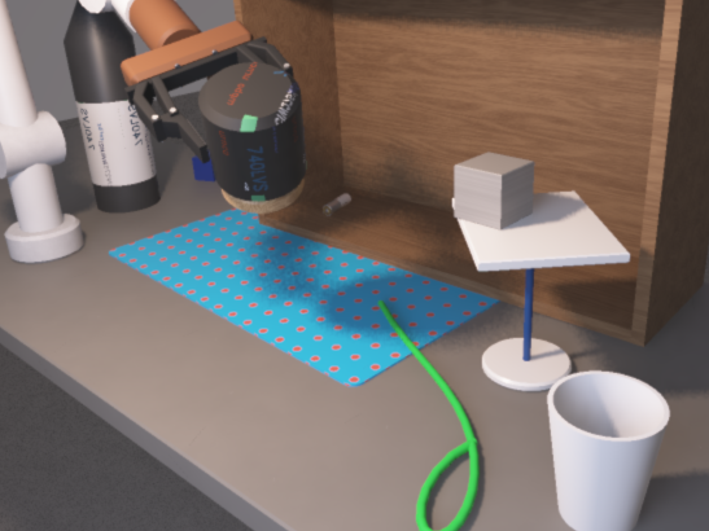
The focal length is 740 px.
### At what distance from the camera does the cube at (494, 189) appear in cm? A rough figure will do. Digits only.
56

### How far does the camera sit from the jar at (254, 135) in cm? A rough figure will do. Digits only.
53

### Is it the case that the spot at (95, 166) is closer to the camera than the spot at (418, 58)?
no

